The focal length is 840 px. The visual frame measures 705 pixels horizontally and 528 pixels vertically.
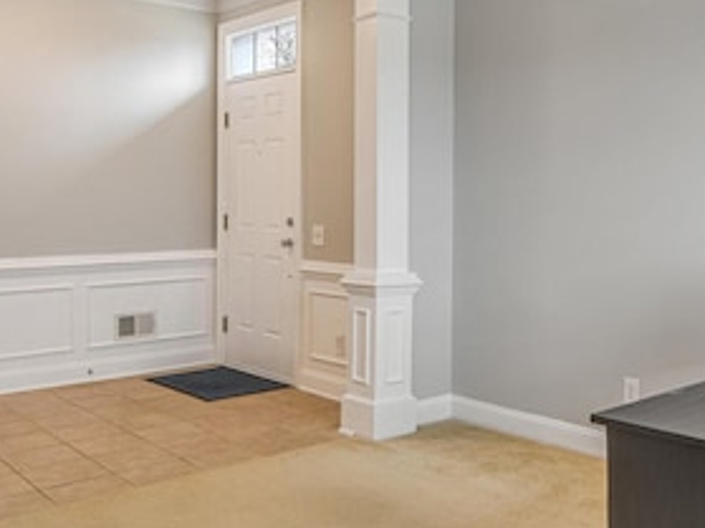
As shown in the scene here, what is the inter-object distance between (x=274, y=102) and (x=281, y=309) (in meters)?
1.40

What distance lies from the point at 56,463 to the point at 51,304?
1.78 metres

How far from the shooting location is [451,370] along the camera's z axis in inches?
183

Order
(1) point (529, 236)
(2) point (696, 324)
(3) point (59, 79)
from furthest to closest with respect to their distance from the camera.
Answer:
(3) point (59, 79) > (1) point (529, 236) > (2) point (696, 324)

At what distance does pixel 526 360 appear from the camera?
4.25 m

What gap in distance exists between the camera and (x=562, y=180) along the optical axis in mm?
4014

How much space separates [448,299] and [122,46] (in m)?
2.93

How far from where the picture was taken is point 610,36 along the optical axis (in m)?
3.76

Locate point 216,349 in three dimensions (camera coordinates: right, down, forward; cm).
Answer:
(-101, 62, 633)

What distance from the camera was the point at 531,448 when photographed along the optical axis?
4.11m

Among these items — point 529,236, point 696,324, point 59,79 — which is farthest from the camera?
point 59,79

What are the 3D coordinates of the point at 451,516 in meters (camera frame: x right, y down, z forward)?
(0.38, 0.96, 3.30)

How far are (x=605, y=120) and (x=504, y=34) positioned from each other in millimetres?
772

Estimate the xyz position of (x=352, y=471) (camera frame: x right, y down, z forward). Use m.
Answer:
(0.00, 0.92, 3.84)

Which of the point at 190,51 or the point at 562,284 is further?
the point at 190,51

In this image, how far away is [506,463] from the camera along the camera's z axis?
389 centimetres

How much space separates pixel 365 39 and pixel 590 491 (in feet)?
7.85

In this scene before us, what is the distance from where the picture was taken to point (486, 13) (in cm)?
431

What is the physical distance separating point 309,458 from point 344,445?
0.26 m

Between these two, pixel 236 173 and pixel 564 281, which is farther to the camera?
pixel 236 173

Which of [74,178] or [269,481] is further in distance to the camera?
[74,178]

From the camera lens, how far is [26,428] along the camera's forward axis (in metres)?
4.62

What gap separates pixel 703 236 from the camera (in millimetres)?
3475
